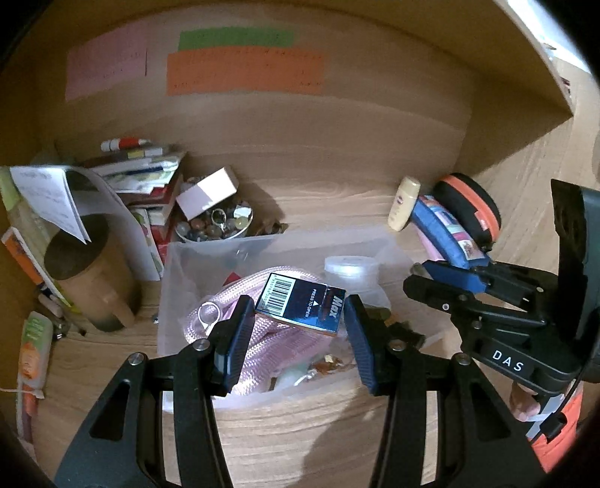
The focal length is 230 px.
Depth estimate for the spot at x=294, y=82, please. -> 9.8 inches.
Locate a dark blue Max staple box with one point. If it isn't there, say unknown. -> x=300, y=302
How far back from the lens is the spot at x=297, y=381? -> 6.8 inches.
